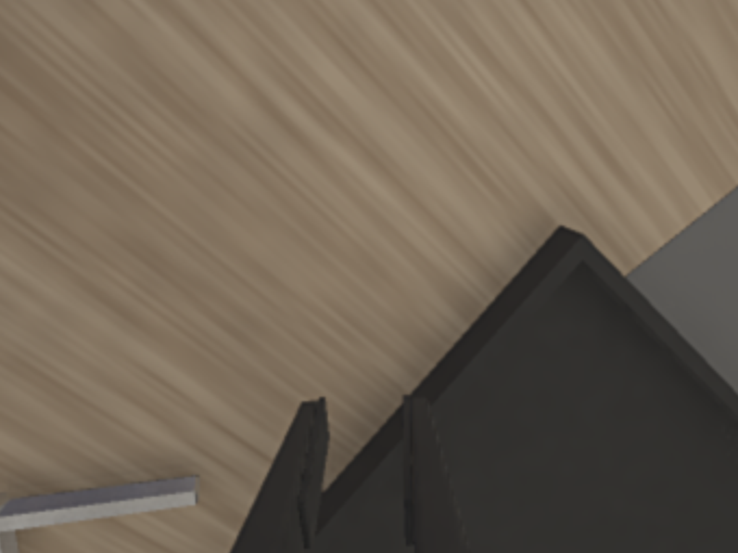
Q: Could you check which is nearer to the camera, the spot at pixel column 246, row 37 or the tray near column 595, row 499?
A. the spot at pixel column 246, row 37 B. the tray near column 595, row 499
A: A.
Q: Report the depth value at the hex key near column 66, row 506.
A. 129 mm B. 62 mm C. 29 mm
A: A.
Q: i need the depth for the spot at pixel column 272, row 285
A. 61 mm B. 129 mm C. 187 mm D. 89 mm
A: B.
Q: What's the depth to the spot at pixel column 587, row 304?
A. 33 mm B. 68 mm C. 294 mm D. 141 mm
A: D.
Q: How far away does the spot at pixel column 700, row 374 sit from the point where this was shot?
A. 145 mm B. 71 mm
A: A.
